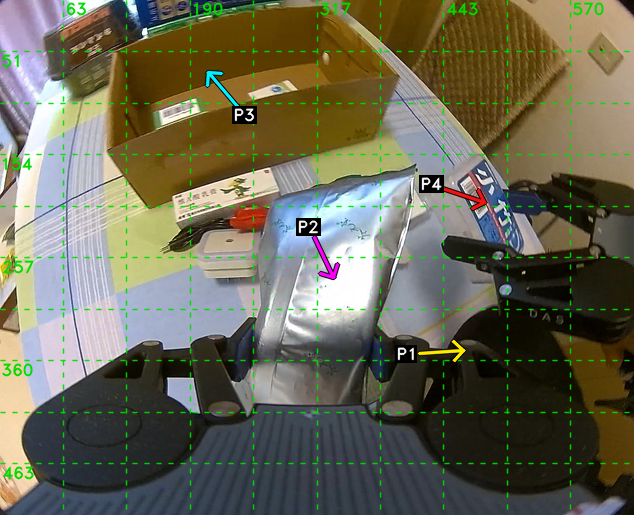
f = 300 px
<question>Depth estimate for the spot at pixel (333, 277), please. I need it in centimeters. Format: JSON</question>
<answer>{"estimate_cm": 11.9}</answer>
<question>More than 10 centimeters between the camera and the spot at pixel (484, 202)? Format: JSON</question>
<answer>{"estimate": true}</answer>
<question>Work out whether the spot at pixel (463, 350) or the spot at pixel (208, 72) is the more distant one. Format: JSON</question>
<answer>{"estimate": "spot at pixel (208, 72)"}</answer>
